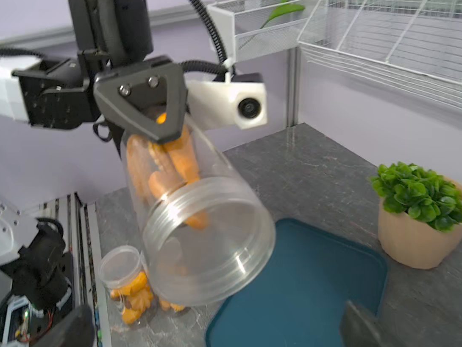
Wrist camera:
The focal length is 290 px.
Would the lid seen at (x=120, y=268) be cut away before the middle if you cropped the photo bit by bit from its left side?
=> yes
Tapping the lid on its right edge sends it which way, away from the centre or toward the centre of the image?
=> away from the centre
